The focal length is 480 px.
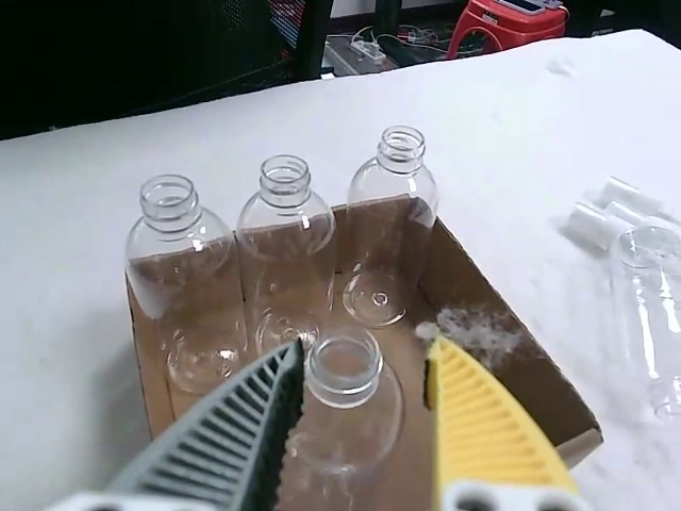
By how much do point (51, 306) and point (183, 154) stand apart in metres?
0.150

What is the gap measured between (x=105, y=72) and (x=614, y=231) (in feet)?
1.714

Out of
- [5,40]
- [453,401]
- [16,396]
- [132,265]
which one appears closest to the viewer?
[453,401]

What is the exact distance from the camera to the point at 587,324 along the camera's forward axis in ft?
0.925

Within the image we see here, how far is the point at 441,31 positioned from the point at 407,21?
0.593 ft

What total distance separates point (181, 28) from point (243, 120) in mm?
203

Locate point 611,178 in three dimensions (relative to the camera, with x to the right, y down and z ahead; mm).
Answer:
(199, -58, 356)

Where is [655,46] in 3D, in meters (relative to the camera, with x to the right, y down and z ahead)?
(0.368, -0.246, 0.559)

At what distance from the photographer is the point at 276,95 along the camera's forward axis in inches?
17.04

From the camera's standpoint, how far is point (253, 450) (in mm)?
92

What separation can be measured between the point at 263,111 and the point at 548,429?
1.068 feet

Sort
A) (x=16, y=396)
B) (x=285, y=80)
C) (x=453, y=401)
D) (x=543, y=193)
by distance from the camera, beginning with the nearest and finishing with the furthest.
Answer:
1. (x=453, y=401)
2. (x=16, y=396)
3. (x=543, y=193)
4. (x=285, y=80)

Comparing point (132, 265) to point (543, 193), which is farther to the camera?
point (543, 193)

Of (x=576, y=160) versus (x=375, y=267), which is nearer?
(x=375, y=267)

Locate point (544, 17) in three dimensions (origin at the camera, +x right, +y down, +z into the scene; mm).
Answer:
(612, -722, 1454)

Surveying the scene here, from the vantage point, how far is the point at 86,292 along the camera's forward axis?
0.275 m

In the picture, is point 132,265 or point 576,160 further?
point 576,160

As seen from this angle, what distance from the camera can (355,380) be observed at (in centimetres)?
13.1

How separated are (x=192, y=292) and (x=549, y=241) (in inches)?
9.58

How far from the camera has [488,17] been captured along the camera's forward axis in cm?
151.1

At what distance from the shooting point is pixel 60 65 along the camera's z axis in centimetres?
50.7

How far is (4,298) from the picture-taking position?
269 millimetres

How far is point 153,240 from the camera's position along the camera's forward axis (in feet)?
0.584
